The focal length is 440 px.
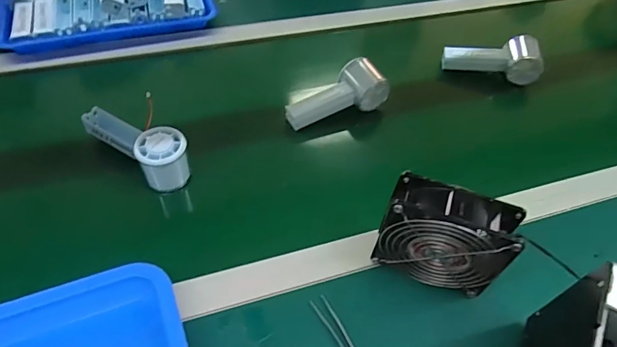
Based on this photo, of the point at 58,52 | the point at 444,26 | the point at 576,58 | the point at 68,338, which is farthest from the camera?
the point at 444,26

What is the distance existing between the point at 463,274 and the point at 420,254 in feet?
0.150

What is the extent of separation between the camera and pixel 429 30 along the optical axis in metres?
1.333

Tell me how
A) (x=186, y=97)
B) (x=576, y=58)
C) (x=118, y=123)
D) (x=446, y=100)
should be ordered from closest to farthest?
(x=118, y=123)
(x=446, y=100)
(x=186, y=97)
(x=576, y=58)

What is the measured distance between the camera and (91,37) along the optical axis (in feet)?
2.237

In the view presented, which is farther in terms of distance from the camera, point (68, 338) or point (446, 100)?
point (446, 100)

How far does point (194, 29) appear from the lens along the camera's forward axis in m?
0.749

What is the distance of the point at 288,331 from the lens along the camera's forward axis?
0.429m

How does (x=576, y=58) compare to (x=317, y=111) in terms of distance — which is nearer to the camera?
(x=317, y=111)

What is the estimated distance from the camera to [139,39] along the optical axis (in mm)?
727

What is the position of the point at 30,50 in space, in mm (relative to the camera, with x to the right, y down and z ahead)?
(-421, -187, 660)

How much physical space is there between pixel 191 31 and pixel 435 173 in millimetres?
531

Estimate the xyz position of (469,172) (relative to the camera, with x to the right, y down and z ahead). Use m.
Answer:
(0.316, -0.003, 0.853)

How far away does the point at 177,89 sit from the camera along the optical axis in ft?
2.802

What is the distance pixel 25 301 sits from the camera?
1.282 feet

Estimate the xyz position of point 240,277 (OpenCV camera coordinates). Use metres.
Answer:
(-0.072, 0.110, 0.460)

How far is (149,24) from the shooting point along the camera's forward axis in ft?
2.345

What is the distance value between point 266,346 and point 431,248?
185mm

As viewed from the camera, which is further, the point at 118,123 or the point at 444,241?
the point at 118,123

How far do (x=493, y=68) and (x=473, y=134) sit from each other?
147mm

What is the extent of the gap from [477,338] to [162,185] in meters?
0.388

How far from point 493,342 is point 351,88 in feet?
1.182

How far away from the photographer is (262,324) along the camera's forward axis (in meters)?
0.429
